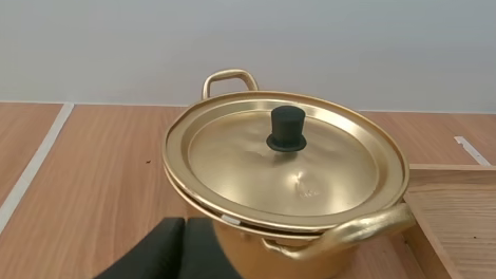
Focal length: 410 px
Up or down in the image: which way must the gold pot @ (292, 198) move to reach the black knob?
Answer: up
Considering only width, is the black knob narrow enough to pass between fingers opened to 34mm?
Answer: yes
